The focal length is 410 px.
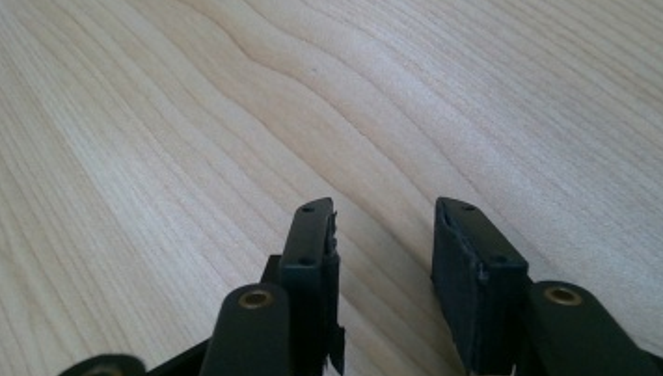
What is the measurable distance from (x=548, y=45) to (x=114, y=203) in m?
0.15

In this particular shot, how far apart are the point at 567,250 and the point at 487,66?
0.06 metres

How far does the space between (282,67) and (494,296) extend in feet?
0.34

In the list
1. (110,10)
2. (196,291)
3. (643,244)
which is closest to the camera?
(643,244)

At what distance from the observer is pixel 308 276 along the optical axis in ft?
0.23

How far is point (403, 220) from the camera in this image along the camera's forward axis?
0.12 metres

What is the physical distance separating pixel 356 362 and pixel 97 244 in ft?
0.30

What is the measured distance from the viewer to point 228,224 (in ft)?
0.42

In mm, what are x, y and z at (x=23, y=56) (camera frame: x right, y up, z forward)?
(-121, 51, 165)

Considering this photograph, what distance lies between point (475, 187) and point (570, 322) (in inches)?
2.37

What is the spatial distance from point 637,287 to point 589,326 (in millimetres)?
59

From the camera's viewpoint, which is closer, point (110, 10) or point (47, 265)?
point (47, 265)

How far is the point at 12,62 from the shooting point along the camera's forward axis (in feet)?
0.54

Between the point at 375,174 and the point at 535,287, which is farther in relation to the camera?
the point at 375,174

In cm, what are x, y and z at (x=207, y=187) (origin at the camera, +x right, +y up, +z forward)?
(-4.0, 0.0, 13.3)

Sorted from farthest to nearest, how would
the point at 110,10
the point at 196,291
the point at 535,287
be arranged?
1. the point at 110,10
2. the point at 196,291
3. the point at 535,287

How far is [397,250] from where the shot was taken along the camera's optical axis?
0.376ft

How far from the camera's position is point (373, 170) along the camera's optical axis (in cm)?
12.3

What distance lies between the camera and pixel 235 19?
0.15 m

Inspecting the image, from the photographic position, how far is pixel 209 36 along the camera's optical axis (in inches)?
5.87

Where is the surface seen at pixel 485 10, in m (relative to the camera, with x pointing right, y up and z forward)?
(0.049, 0.057, 0.129)

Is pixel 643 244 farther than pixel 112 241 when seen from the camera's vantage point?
No

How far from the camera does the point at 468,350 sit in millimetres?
72
